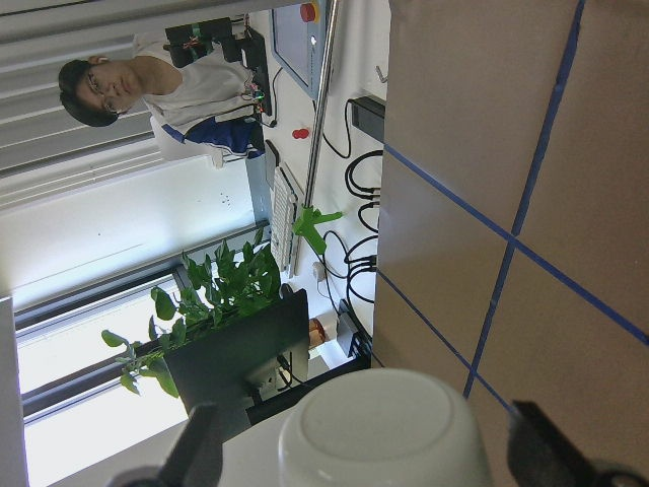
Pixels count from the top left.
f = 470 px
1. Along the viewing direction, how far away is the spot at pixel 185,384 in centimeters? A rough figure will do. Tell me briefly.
I'd estimate 97 cm.
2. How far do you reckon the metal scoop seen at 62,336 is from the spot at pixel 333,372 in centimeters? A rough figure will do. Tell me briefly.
I can't see the metal scoop here.
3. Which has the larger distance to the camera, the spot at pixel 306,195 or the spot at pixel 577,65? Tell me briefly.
I think the spot at pixel 306,195.
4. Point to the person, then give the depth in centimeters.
172,92, 146 cm
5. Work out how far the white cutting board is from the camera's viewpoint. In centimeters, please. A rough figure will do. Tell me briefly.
This photo doesn't show any white cutting board.
